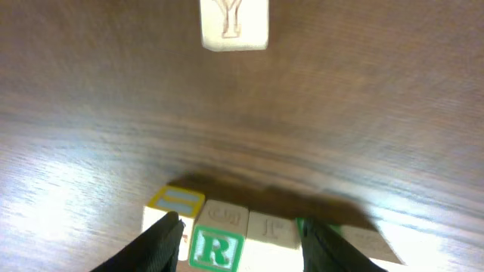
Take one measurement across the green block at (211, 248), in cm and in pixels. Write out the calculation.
Real size ≈ 2.9 cm
Opposite edges: (192, 245), (240, 255)
Apparent size = √((240 - 192)² + (255 - 245)²) = 49 px
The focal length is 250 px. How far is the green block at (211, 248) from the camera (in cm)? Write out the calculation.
Distance = focal length × real size / apparent size = 250 × 2.9 / 49 = 14.8 cm
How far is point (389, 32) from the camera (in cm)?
13.3
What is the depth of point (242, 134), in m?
0.155
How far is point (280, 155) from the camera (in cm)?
15.6
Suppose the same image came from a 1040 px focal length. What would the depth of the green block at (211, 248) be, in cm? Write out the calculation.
Distance = focal length × real size / apparent size = 1040 × 2.9 / 49 = 61.6 cm
